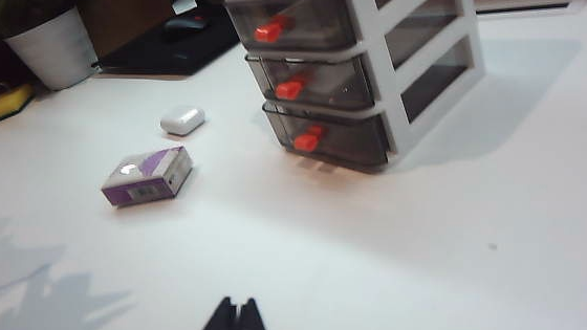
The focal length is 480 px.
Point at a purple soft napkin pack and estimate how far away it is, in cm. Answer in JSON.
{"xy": [148, 177], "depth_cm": 45.9}
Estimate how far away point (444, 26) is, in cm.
40.8
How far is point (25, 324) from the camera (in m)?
0.385
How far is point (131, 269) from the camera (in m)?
0.397
